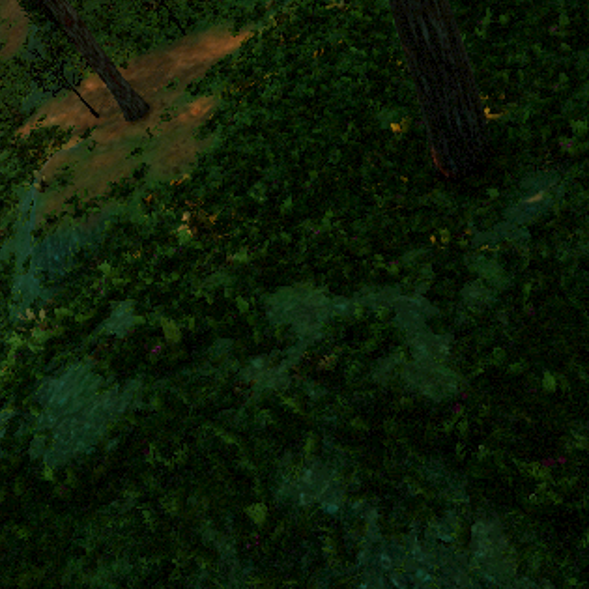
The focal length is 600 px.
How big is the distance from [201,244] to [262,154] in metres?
3.76

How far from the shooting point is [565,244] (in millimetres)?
8369

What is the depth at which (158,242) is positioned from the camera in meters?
15.0

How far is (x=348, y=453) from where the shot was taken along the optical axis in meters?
5.88

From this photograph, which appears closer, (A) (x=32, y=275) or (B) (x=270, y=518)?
(B) (x=270, y=518)

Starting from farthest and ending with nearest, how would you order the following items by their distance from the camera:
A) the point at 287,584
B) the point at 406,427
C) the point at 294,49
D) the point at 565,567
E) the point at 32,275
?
the point at 32,275 → the point at 294,49 → the point at 406,427 → the point at 287,584 → the point at 565,567

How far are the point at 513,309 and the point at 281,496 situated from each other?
12.2 ft

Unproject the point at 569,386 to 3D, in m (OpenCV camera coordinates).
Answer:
(2.58, 0.80, 6.21)

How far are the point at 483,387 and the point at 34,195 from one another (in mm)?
16110

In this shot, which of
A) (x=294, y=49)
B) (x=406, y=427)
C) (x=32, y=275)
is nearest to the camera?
(x=406, y=427)

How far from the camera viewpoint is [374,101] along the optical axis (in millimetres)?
12966

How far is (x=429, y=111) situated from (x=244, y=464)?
6.38 m

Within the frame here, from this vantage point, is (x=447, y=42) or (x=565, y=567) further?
(x=447, y=42)

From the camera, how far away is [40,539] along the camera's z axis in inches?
248

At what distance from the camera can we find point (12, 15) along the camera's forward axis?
1215 inches

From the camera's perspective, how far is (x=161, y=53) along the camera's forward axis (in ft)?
69.5

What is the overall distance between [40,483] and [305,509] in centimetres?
298

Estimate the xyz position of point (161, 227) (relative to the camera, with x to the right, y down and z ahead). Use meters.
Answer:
(-3.53, -1.81, 15.42)

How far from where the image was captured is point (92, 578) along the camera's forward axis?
19.0 feet

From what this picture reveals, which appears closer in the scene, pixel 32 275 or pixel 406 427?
pixel 406 427

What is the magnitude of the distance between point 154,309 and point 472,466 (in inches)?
205

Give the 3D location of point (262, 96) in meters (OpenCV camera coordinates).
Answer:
(-0.87, -5.33, 15.36)

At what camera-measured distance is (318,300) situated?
8077 mm
